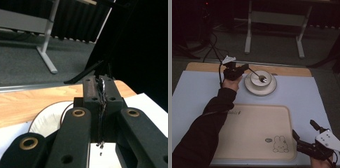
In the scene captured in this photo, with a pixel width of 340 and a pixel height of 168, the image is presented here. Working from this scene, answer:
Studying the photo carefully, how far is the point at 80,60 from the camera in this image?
202.8 centimetres

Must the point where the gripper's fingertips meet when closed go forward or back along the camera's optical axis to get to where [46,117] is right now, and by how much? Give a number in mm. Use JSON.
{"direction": "forward", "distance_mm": 133}

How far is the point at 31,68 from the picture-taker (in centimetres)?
148.2

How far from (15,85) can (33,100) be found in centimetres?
100.1

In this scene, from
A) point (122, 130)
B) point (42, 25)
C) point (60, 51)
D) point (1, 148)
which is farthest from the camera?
point (60, 51)

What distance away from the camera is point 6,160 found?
4.9 cm

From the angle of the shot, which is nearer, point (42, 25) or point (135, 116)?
point (135, 116)

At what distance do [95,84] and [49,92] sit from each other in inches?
10.74

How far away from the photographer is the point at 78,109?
0.08 m

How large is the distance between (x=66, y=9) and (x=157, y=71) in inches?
59.90

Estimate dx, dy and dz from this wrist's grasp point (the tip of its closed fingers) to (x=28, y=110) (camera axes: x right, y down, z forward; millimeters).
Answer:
(-119, 46, 187)

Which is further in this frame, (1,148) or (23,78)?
(23,78)

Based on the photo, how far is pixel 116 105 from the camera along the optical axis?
8.1cm

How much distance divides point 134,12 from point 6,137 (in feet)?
4.38

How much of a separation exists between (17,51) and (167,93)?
147.3 cm

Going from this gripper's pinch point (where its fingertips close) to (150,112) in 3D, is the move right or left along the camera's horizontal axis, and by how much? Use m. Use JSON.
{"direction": "right", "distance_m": 0.183}

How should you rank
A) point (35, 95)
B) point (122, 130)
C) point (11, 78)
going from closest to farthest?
point (122, 130) < point (35, 95) < point (11, 78)

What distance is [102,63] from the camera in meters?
1.47

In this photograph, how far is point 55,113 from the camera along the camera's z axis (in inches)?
10.11

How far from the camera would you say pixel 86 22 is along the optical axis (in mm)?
2337

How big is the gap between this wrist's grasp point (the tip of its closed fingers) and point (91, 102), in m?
0.03

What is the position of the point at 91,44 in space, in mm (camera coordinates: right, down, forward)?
(145, -716, 2748)

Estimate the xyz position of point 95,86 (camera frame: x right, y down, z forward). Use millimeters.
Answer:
(7, 2, 103)

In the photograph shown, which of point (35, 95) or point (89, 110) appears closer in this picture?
point (89, 110)

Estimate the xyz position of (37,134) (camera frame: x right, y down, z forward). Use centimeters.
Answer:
(-1.9, 2.0, 6.1)

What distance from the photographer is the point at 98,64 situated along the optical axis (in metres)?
1.46

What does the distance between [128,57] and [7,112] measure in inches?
46.89
